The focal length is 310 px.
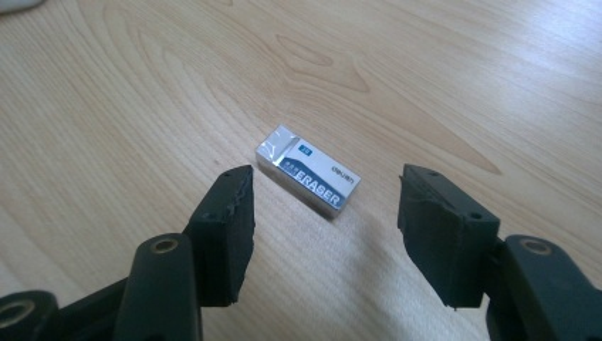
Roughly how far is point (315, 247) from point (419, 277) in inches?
1.65

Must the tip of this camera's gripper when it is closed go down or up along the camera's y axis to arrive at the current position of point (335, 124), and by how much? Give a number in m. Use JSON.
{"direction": "up", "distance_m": 0.029}

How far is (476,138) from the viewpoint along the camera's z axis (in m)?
0.148

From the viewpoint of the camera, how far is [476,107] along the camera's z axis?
0.155m

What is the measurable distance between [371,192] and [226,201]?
0.253ft

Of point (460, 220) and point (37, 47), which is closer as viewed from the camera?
point (460, 220)

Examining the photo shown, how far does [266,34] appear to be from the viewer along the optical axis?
173mm

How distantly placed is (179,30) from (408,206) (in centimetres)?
15.7

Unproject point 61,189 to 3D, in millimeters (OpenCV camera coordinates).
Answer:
(-103, 8, 132)

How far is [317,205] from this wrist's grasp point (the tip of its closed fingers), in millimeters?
20

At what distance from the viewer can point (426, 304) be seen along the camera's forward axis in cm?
11.6

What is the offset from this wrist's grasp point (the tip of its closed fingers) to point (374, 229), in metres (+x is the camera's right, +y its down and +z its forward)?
(0.022, 0.018, 0.016)

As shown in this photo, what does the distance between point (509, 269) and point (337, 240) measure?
0.070 metres

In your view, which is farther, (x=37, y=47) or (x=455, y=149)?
(x=37, y=47)

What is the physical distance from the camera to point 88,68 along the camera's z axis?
0.161 metres

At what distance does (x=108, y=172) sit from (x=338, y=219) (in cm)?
10.3

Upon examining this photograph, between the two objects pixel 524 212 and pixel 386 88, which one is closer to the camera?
pixel 524 212

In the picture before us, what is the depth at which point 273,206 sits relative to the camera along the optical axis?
0.431ft

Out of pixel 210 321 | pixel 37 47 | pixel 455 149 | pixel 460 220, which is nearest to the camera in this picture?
pixel 460 220

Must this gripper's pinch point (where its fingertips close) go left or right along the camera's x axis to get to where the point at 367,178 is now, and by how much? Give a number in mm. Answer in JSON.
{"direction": "right", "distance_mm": 21}

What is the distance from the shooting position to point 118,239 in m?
0.124

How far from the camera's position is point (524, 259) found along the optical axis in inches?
2.37

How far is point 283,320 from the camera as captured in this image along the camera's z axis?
113 mm

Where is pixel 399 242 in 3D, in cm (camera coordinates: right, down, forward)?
(4.1, 3.0, 12.6)

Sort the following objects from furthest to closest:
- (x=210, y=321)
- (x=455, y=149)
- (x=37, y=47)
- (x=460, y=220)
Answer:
1. (x=37, y=47)
2. (x=455, y=149)
3. (x=210, y=321)
4. (x=460, y=220)

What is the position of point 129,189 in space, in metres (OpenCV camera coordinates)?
(-0.074, 0.008, 0.133)

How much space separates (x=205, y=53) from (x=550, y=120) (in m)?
0.181
